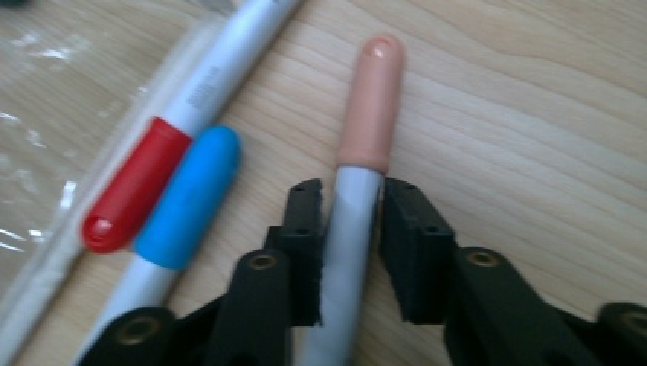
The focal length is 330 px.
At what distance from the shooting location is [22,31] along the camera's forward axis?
0.437 ft

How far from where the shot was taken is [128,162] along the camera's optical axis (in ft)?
0.35

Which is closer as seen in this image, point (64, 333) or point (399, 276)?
point (399, 276)

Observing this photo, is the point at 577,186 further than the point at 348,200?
Yes

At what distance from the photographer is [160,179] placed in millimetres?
107

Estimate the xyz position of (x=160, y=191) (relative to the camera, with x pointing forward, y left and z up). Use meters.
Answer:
(0.108, 0.053, -0.003)

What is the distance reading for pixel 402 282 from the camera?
76mm

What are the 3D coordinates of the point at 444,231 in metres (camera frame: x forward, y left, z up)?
(0.068, -0.025, -0.010)

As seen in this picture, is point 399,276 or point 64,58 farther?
point 64,58

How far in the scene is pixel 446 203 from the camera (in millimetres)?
112

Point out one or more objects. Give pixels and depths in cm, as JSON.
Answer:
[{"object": "blue-capped marker", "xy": [186, 199], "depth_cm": 10.2}, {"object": "table", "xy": [534, 115], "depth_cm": 11.4}, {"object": "red-capped marker", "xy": [133, 197], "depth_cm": 10.5}, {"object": "peach-capped marker", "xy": [359, 176], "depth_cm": 8.6}]

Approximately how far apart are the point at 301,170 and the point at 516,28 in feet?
0.31

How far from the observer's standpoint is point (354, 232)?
0.08m

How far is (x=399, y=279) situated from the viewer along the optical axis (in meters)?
0.08

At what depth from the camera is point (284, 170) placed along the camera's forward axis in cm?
11.7

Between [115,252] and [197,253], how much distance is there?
3.0cm

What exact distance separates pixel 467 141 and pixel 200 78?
3.65 inches

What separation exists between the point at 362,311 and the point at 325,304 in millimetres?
33
